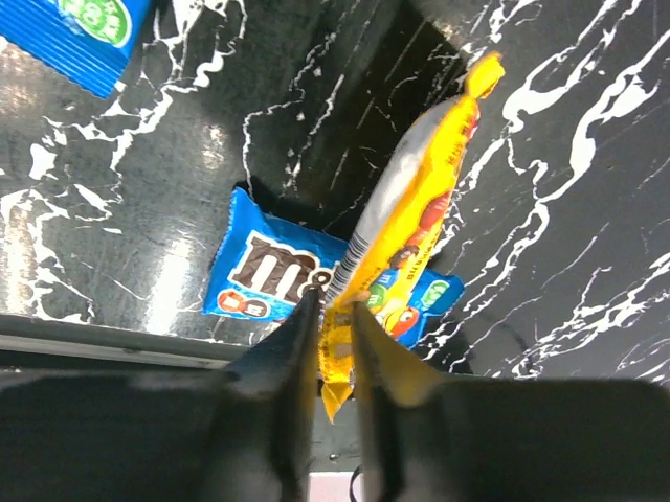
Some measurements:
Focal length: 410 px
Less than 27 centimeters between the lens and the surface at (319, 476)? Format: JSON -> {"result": false}
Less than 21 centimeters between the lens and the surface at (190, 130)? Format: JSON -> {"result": true}
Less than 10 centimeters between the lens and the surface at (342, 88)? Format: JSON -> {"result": false}
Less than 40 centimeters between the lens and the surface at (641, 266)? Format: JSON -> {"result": true}
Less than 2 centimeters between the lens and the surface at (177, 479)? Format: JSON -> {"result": false}
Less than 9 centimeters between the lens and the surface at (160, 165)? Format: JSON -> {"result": false}
